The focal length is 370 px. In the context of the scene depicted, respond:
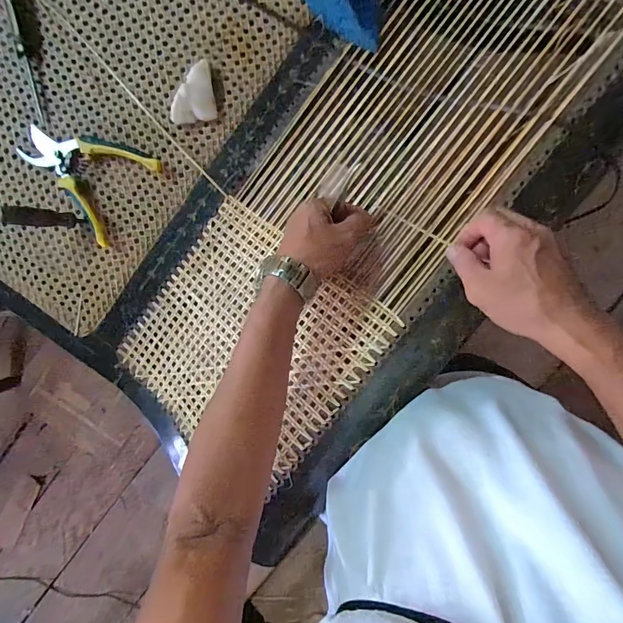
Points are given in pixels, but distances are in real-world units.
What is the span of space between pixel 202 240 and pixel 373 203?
0.795 ft

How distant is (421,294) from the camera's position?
40.5cm

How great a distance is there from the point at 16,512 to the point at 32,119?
1660 mm

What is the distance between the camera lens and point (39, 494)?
1.484 metres

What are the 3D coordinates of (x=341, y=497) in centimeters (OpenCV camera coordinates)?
(2.9, 18.1, 37.0)

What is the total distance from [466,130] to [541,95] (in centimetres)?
7.4

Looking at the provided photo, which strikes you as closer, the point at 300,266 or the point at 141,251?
the point at 300,266

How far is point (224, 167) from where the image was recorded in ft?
1.674

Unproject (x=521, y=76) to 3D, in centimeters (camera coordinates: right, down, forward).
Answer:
(22.4, -25.2, 40.0)

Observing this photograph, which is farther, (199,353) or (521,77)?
(199,353)

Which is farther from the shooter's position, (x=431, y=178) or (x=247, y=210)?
(x=247, y=210)

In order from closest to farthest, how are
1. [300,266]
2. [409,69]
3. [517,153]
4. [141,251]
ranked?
1. [300,266]
2. [517,153]
3. [409,69]
4. [141,251]

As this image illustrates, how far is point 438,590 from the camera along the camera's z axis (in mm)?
227

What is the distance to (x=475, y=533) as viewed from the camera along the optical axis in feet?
0.789

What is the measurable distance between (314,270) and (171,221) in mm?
272

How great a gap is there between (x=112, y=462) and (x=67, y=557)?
49.8 centimetres

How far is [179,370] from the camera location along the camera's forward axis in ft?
1.697

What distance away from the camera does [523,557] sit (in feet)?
0.705

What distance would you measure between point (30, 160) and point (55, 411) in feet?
3.956

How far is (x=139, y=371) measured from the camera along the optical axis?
0.545 metres

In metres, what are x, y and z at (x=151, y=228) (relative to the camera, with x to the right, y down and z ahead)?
(-0.227, -0.118, 0.522)

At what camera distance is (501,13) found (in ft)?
1.424

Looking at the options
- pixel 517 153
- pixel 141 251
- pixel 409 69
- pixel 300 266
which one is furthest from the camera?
pixel 141 251
